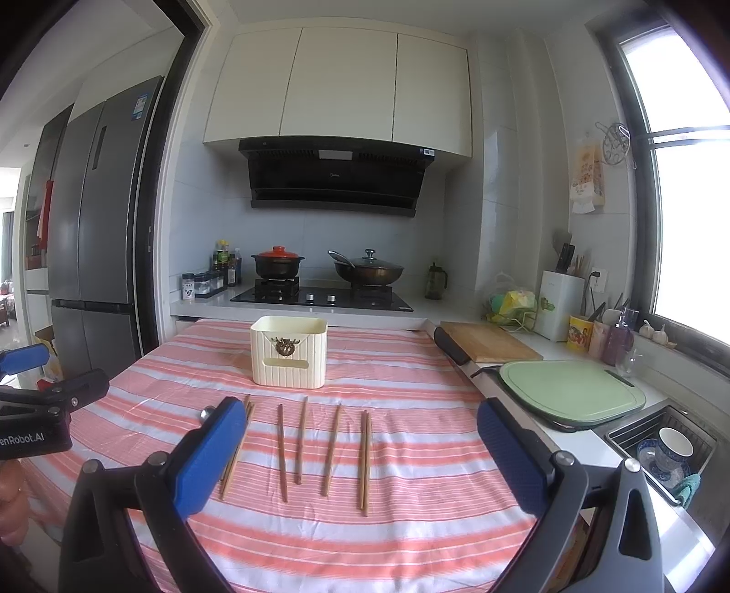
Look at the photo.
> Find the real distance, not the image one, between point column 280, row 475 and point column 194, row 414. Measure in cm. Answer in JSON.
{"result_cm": 22.2}
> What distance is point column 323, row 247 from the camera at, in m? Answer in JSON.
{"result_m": 1.504}
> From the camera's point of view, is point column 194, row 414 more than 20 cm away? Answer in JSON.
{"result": true}
